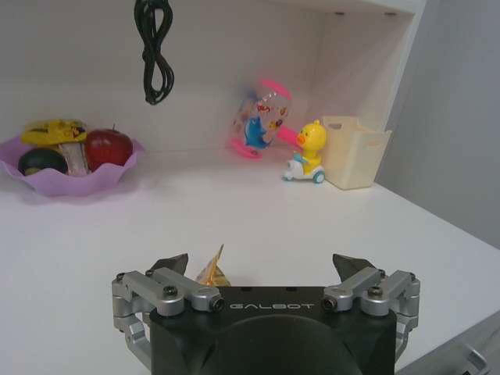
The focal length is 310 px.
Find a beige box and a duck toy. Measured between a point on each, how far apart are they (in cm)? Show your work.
Beige box: at (353, 152), depth ≈ 57.9 cm
Duck toy: at (305, 167), depth ≈ 61.7 cm
Offset across the image ≈ 8.8 cm
Depth offset = 61.7 − 57.9 = 3.8 cm
Distance = √(offset across the image² + depth offset²) = √(8.8² + 3.8²) = 9.6 cm
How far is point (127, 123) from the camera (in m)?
0.631
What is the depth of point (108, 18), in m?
0.544
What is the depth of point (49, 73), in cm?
53.6
